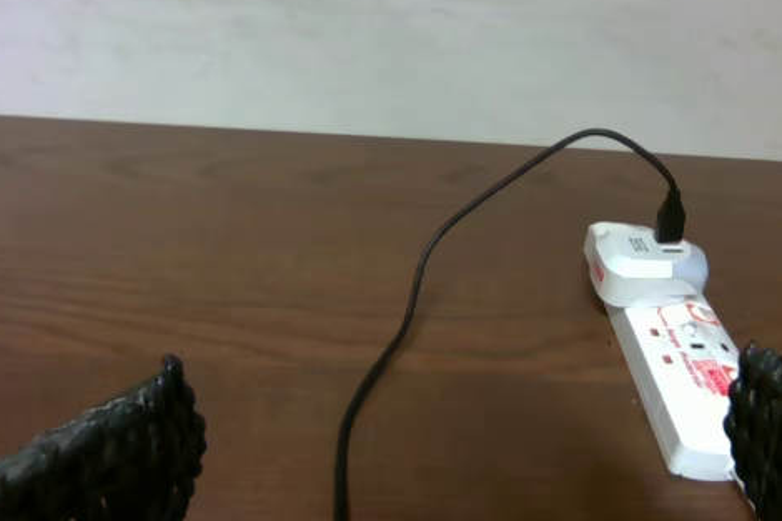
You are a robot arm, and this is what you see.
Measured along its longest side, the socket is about 153 mm.
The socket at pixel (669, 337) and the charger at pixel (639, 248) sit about 57 mm from each other.
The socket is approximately 63 mm in width.
